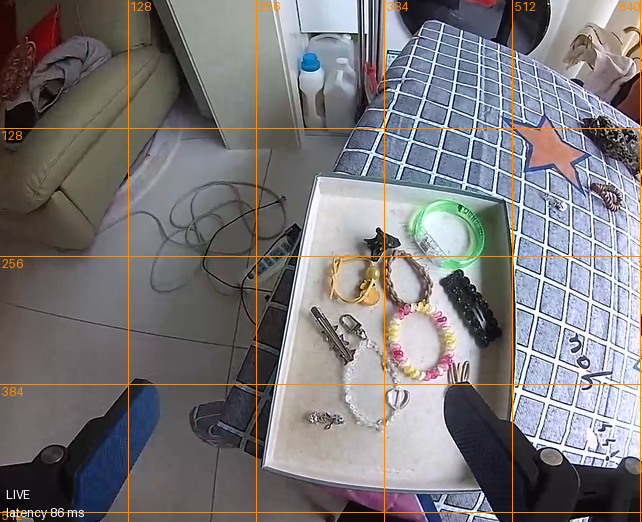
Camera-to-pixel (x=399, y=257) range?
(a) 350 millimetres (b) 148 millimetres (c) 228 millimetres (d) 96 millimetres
a
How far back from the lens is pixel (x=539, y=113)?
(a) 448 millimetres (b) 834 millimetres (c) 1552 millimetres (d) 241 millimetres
a
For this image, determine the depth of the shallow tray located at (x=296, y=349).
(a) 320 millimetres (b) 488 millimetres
a
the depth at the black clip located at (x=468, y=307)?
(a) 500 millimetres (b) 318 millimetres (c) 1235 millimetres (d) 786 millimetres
b
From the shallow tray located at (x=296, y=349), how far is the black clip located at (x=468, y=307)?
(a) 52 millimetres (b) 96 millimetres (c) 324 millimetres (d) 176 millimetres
d
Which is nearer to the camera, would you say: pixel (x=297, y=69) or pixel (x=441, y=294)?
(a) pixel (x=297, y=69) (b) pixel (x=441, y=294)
b
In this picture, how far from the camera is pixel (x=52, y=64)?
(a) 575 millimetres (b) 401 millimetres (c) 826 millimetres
a
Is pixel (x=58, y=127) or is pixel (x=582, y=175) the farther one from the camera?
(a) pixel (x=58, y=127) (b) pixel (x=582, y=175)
a
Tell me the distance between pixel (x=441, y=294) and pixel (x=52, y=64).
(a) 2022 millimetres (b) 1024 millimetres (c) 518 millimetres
b
